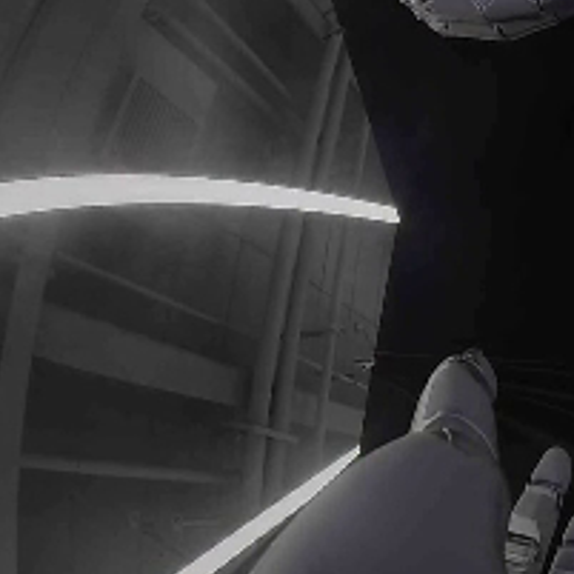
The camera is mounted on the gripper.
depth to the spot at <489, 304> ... 139.5 centimeters
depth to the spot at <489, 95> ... 129.3 centimeters
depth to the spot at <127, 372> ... 244.2 centimeters
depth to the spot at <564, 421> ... 90.6 centimeters
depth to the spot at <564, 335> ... 108.7 centimeters
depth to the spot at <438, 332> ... 158.7 centimeters
